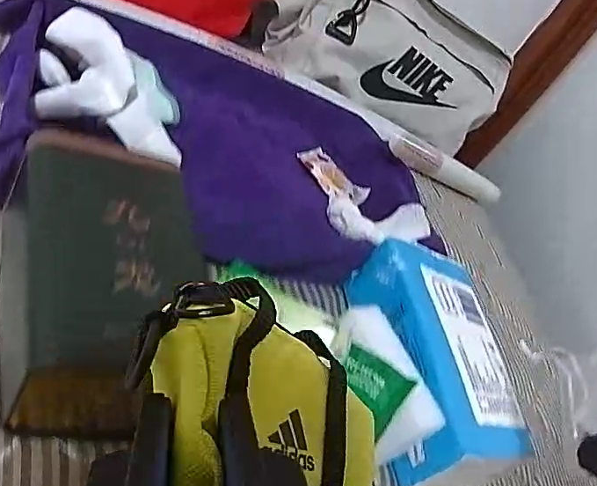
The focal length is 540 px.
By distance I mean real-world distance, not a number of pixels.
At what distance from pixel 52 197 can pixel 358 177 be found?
0.344m

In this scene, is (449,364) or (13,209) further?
(449,364)

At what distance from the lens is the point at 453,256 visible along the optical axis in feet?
1.853

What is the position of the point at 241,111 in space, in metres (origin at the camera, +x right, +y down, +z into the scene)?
(-0.048, -0.116, 0.467)

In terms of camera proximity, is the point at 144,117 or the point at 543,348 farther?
the point at 543,348

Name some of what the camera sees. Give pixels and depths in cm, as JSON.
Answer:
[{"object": "dark green box", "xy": [95, 261], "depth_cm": 18.6}, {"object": "purple cloth", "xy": [270, 155], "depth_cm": 43.8}, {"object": "blue tissue pack", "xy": [455, 366], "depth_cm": 30.0}]

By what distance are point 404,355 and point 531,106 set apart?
2.310 feet

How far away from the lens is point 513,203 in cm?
83.9

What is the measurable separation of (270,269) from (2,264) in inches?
6.51

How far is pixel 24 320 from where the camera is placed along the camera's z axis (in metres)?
0.159

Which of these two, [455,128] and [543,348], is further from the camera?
[455,128]

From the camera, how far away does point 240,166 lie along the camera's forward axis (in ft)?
1.310

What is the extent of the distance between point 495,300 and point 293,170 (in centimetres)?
28.1

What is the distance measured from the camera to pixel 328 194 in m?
0.452

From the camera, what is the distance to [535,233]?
796mm

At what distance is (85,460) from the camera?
0.643 ft

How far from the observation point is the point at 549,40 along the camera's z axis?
772mm

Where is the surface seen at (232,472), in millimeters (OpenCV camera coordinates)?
(-10, 40, 87)
